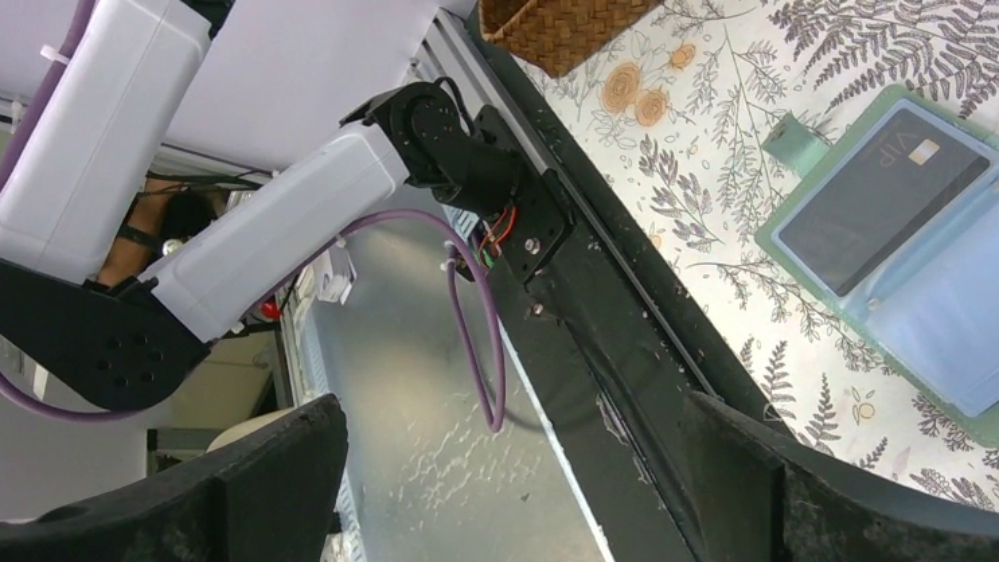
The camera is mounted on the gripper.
Question: Which way is the dark grey credit card near x=912, y=167 from the fingertips, left or right, and how far?
Answer: 7.7 in right

Question: Distance from the jaw tips to the dark grey credit card near x=912, y=167 along the approach axis?
Answer: 6.3 in

